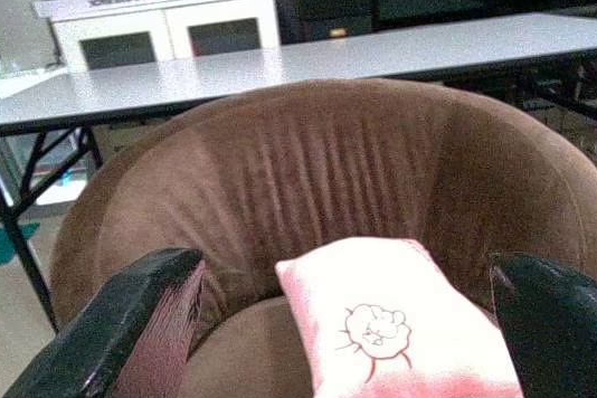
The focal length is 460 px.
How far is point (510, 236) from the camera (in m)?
0.69
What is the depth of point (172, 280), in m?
0.08
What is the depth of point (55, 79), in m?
1.32
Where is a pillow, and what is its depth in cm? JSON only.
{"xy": [404, 356], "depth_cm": 47.7}
